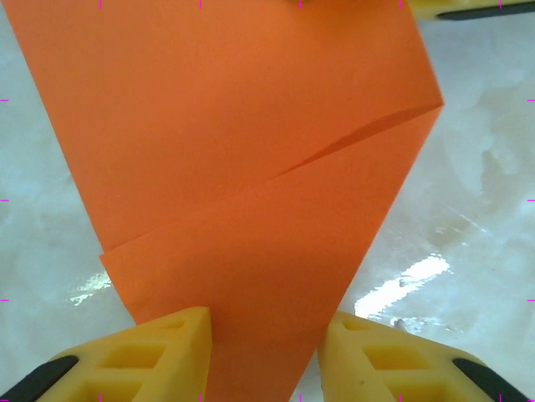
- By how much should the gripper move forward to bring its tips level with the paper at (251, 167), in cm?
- 1.9 centimeters
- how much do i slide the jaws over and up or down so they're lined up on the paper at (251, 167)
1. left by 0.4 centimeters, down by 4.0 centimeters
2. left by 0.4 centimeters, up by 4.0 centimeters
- 2
